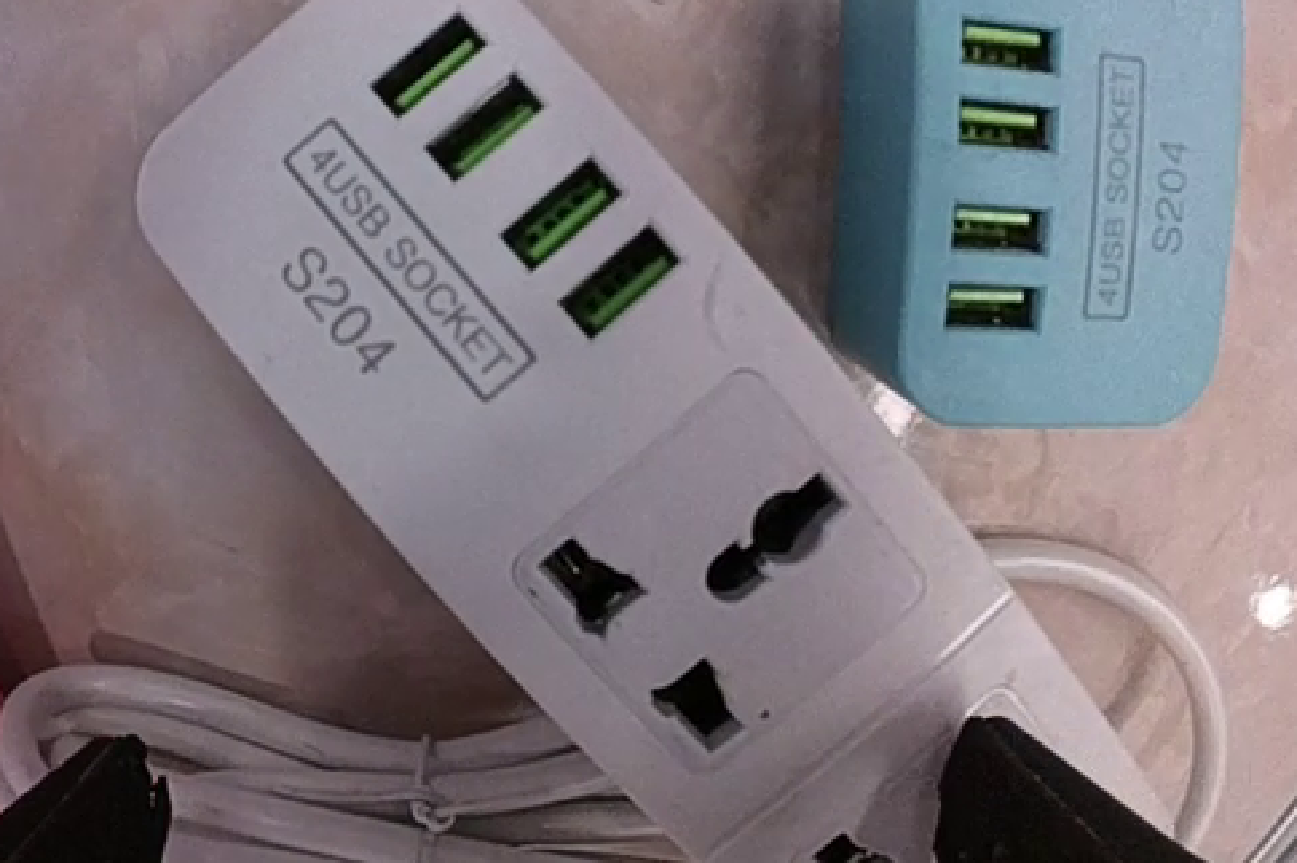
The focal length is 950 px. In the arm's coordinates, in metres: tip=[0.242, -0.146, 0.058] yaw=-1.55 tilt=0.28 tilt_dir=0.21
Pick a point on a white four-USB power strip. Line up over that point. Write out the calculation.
White four-USB power strip: at (561, 486)
Spot straight below the gripper: (549, 766)
Error right in the image ≈ 0.002 m
Error up in the image ≈ 0.033 m
Image right, in the arm's axes = (cos(yaw), sin(yaw)) = (cos(-1.55), sin(-1.55)) = (0.021, -1.000)
Image up, in the arm's axes = (-sin(yaw), cos(yaw)) = (1.000, 0.021)
Move = error right * image right + error up * image up = 0.002 * (0.021, -1.000) + 0.033 * (1.000, 0.021) = (0.033, -0.001) m
Goal = tip + move = (0.242, -0.146) + (0.033, -0.001) = (0.275, -0.147) m
Distance to move = sqrt(0.033^2 + (-0.001)^2) = 0.033 m
Lined up before moving (within 0.02 m)? 0.033 >= 0.02, so no
